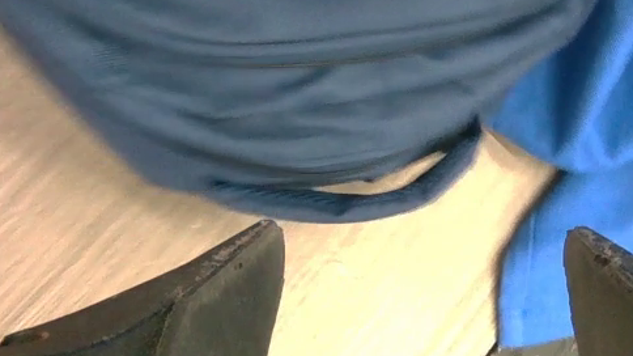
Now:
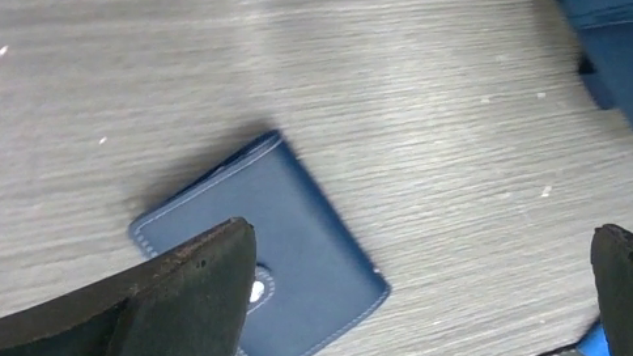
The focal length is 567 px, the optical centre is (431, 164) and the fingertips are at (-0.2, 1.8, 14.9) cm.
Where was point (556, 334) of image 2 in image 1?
[474, 344]
